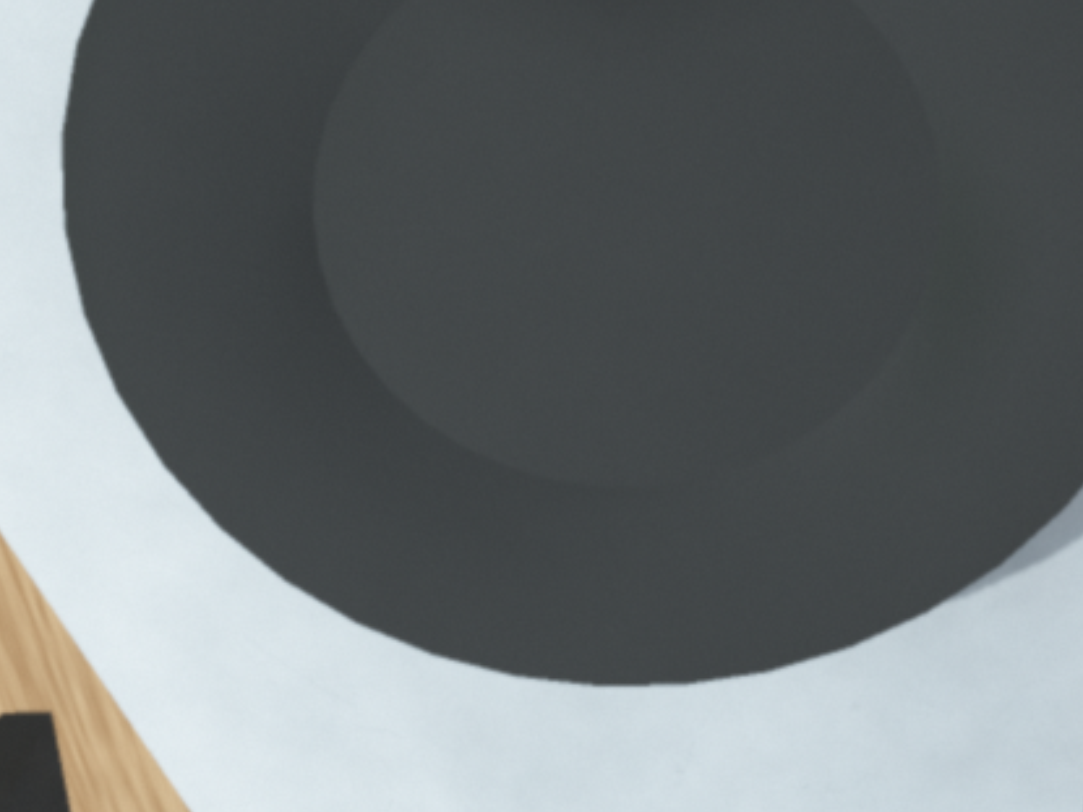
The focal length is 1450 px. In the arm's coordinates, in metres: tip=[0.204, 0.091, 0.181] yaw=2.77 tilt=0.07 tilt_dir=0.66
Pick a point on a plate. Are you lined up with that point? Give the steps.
Plate: pixel (635, 163)
Where the gripper would land: (593, 129)
Gap right in the image ≈ 0.007 m
Gap up in the image ≈ -0.008 m
Image right, in the arm's axes = (cos(yaw), sin(yaw)) = (cos(2.77), sin(2.77)) = (-0.932, 0.363)
Image up, in the arm's axes = (-sin(yaw), cos(yaw)) = (-0.363, -0.932)
Move = gap right · image right + gap up · image up = 0.007 · (-0.932, 0.363) + (-0.008) · (-0.363, -0.932) = (-0.004, 0.010) m
Goal = tip + move = (0.204, 0.091) + (-0.004, 0.010) = (0.200, 0.101) m
Distance to move = √((-0.004)² + 0.010²) = 0.011 m
Lined up (within 0.02 m)? 0.011 < 0.02, so yes
